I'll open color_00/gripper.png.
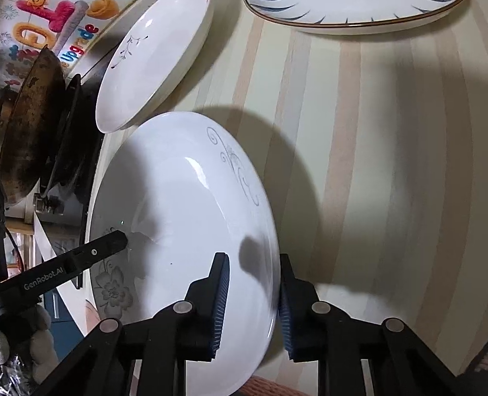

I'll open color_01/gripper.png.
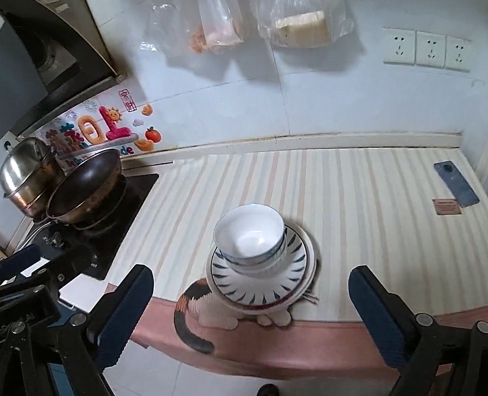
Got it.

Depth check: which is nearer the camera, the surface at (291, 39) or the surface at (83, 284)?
Pretty sure it's the surface at (291, 39).

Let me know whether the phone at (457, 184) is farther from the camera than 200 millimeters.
yes

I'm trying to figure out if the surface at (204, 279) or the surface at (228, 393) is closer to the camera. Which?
Looks like the surface at (204, 279).

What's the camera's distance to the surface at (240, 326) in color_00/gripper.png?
132 millimeters or so.

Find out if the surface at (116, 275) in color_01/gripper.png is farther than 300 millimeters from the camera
yes

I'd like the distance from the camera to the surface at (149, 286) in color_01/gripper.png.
It's about 111 millimeters away.

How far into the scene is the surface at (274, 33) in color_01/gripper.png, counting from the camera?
It's about 404 millimeters away.

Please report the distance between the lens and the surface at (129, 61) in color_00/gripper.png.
It's 280 millimeters away.

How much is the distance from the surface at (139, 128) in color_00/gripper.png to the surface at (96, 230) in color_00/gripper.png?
The distance is about 111 millimeters.

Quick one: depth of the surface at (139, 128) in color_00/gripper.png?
I'd estimate 175 millimeters.

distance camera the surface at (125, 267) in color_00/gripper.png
Close to 205 millimeters.

